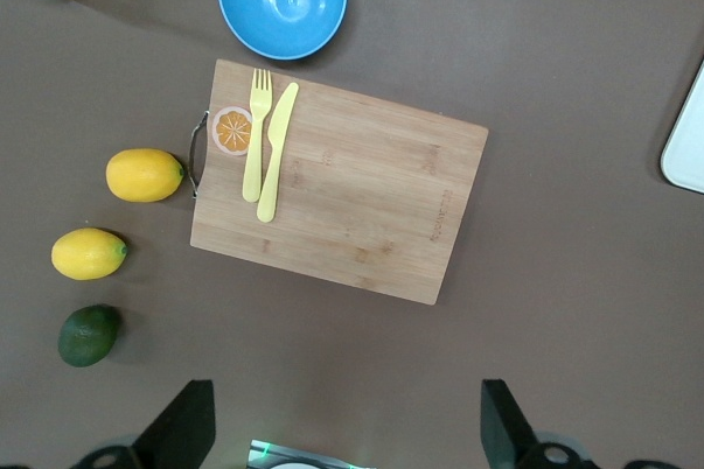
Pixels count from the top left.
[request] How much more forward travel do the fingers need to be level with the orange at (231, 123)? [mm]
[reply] Approximately 388 mm.
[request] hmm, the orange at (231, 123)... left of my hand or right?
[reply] Left.
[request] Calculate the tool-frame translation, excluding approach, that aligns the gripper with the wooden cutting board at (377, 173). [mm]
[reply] Right 10 mm; up 83 mm.
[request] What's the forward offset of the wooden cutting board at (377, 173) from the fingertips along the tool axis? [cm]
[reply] Approximately 39.8 cm.
